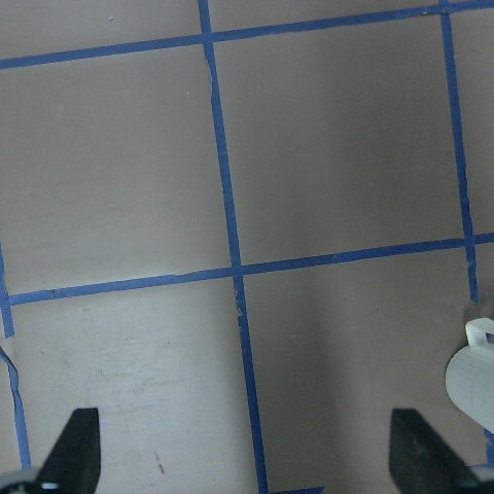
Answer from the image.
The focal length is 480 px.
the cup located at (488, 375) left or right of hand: right
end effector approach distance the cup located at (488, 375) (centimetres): 25.9
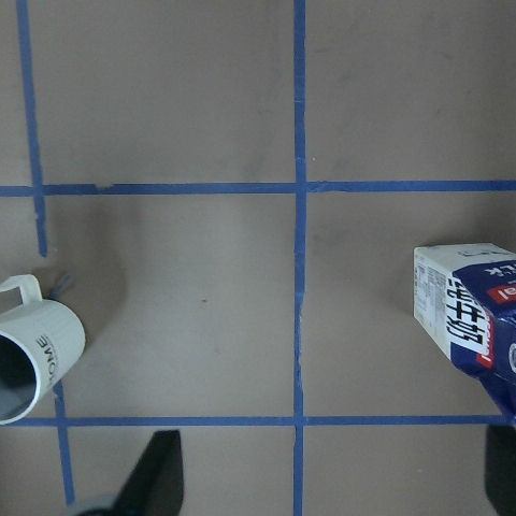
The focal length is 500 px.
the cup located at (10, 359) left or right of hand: left
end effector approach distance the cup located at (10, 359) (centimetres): 30.7
